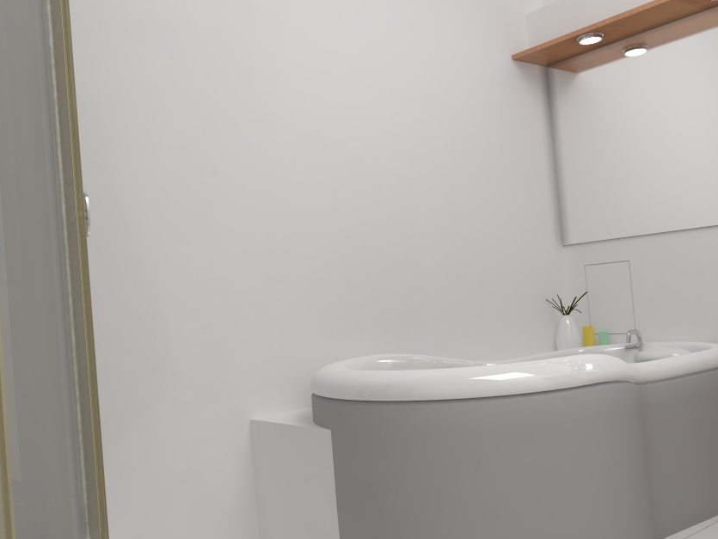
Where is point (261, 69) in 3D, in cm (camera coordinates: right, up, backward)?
(-34, 71, -271)

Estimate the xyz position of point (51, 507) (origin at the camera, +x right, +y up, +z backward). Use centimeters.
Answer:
(-84, -65, -206)

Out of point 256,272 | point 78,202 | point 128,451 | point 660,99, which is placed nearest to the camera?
point 78,202

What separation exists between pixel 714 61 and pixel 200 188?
2.16 meters

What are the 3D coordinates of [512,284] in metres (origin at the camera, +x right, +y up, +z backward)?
(0.70, -0.07, -3.48)

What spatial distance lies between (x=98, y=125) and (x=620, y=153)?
90.8 inches

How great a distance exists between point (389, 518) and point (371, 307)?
3.41ft

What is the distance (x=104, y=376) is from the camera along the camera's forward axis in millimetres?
2257

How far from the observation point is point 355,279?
9.51 ft

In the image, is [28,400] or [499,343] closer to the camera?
[28,400]

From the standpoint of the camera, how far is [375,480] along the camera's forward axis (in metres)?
2.07

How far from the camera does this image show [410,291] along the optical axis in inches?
121

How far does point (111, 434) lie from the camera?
2.25m

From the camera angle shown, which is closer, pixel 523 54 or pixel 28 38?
pixel 28 38

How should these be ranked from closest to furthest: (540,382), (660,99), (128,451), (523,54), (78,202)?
(78,202) → (540,382) → (128,451) → (660,99) → (523,54)

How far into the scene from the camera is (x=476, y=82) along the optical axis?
11.3 ft

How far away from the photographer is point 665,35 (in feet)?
10.8

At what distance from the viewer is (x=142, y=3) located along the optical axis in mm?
2440

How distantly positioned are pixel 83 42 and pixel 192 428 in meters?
1.24

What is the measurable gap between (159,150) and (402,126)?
109 centimetres

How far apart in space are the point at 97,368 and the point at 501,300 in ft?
6.06

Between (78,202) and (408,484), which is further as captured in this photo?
(408,484)

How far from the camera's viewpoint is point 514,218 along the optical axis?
11.6 ft
